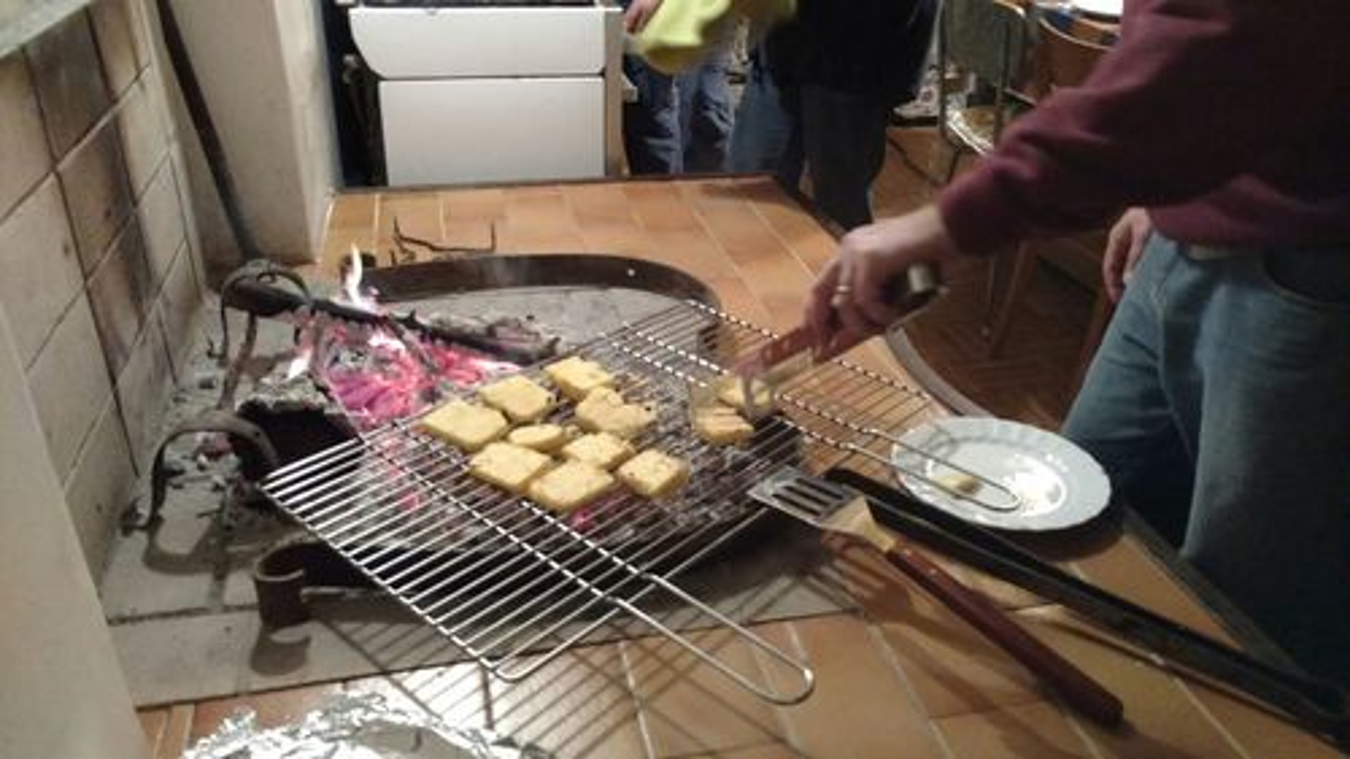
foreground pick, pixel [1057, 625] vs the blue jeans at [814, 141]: Pixel [1057, 625]
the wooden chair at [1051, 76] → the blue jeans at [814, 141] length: 55 centimetres
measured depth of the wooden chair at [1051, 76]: 305 centimetres
